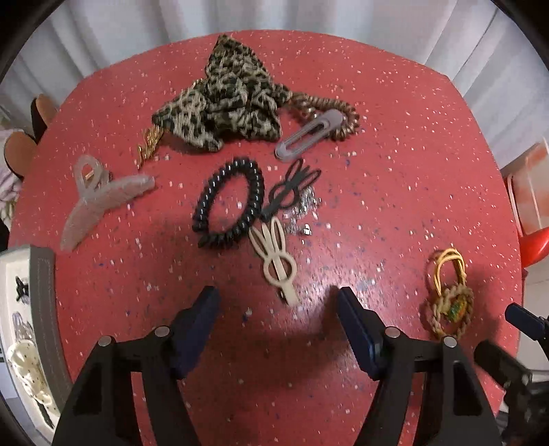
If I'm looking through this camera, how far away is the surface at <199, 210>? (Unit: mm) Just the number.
126
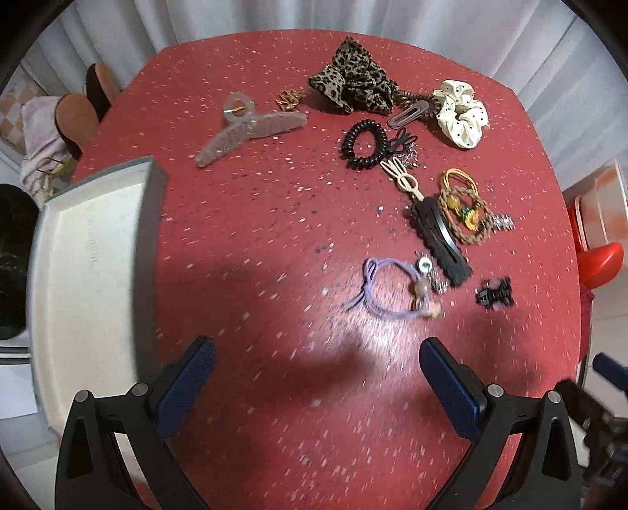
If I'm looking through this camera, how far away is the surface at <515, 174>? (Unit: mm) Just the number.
223
